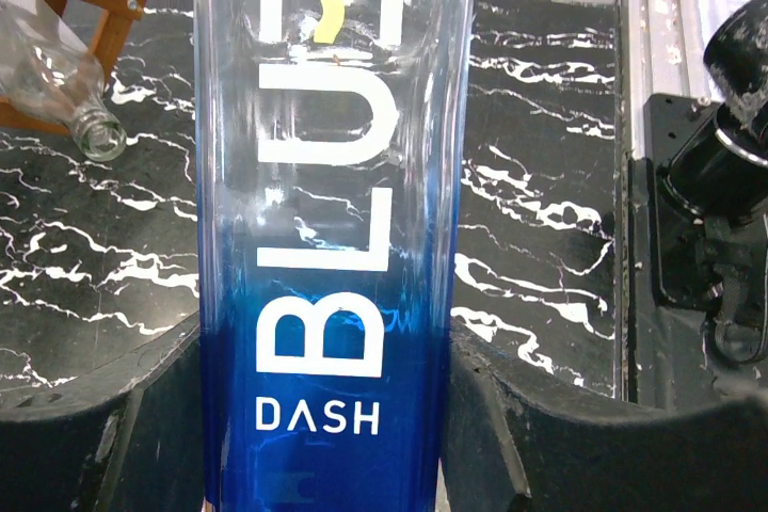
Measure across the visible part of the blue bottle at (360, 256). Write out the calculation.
Actual size ≈ 5.6 cm
Edges: (200, 256), (451, 256)
Size in the image = 451 - 200 = 251 px
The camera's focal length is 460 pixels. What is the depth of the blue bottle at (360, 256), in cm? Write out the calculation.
Depth = focal length · actual size / size in the image = 460 · 5.6 / 251 = 10.3 cm
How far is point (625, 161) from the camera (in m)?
0.354
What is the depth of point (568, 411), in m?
0.067
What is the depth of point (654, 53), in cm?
41.9
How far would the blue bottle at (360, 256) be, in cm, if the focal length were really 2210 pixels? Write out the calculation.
Depth = focal length · actual size / size in the image = 2210 · 5.6 / 251 = 49.3 cm
